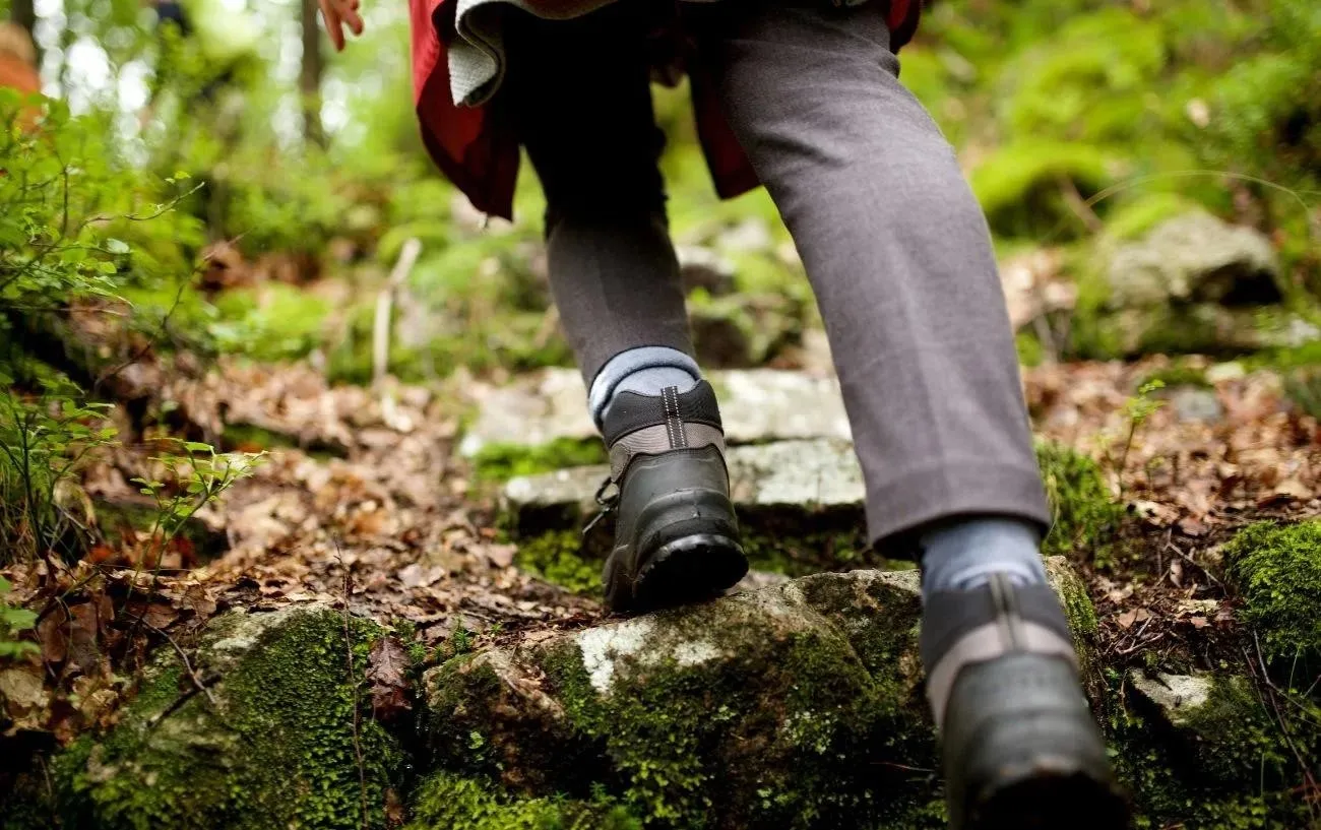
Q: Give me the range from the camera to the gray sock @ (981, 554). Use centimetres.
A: 63.2 cm
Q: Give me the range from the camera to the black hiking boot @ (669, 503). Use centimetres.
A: 81.0 cm
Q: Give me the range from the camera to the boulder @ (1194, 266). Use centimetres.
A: 176.7 cm
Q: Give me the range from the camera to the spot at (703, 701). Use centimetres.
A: 83.1 cm
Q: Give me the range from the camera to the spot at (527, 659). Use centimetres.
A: 86.2 cm
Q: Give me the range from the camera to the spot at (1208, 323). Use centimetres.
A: 173.3 cm
